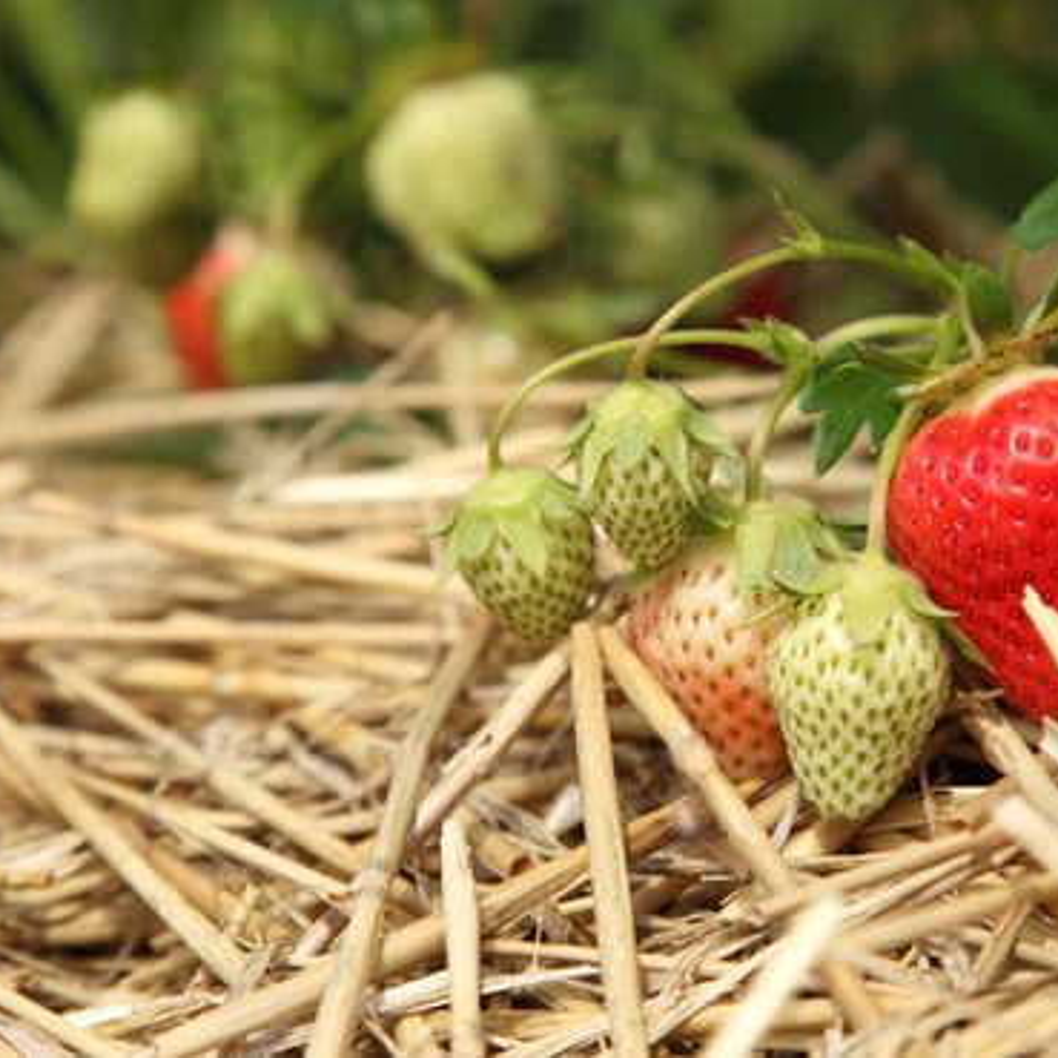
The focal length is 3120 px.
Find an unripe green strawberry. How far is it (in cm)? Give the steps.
Location: (732, 626)
Opposite edges: (723, 772), (761, 503)
Size in pixels = √((761 − 723)² + (772 − 503)²) = 272 px
True size ≈ 3.1 cm
Distance from the camera = focal length × true size ÷ size in pixels = 3120 × 3.1 ÷ 272 = 35.6 cm
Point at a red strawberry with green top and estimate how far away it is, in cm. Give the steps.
Location: (1036, 523)
Opposite edges: (1030, 368), (1045, 715)
Size in pixels = √((1045 − 1030)² + (715 − 368)²) = 347 px
True size ≈ 3.9 cm
Distance from the camera = focal length × true size ÷ size in pixels = 3120 × 3.9 ÷ 347 = 35.1 cm
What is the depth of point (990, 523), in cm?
34.5
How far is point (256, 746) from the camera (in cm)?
41.0
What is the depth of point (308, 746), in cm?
41.0
